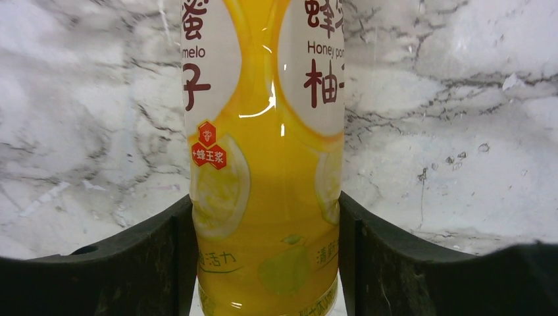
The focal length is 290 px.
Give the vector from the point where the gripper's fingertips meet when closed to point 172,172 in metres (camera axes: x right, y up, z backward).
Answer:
(-0.068, 0.010, -0.047)

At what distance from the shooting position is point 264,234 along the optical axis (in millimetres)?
101

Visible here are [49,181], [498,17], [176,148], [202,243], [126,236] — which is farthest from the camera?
[49,181]

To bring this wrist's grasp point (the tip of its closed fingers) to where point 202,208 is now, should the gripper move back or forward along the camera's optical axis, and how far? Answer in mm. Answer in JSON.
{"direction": "back", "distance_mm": 43}

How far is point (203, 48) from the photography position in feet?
0.31

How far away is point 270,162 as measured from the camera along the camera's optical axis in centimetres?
9.6

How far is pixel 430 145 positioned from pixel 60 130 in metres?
0.24

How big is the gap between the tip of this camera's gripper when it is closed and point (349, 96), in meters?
0.07

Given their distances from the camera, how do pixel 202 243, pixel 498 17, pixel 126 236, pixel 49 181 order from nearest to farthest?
pixel 126 236
pixel 202 243
pixel 498 17
pixel 49 181

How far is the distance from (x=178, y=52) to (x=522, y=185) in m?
0.22

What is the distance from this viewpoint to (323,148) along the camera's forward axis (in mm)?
103

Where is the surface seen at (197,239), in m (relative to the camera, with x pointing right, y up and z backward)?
(-0.034, -0.032, -0.115)

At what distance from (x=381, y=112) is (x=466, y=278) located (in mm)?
130

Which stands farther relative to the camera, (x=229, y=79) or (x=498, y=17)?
(x=498, y=17)

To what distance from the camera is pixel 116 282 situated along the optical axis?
65 millimetres

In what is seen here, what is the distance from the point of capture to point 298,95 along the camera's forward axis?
0.10 metres

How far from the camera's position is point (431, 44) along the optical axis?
14.9 centimetres

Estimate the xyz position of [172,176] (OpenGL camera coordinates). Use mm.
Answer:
(-76, -12, -197)

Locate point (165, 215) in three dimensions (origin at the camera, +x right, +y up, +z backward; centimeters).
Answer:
(-4.3, -2.1, -10.6)

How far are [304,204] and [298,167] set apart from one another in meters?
0.01

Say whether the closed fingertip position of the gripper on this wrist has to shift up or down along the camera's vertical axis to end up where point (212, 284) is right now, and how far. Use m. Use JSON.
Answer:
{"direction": "down", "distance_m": 0.030}

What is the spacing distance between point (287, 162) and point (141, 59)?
5.10 inches

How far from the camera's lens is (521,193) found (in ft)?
0.56

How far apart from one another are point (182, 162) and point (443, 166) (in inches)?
6.52

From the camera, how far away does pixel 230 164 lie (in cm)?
9.7

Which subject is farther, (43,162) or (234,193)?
(43,162)

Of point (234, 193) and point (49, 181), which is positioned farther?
point (49, 181)
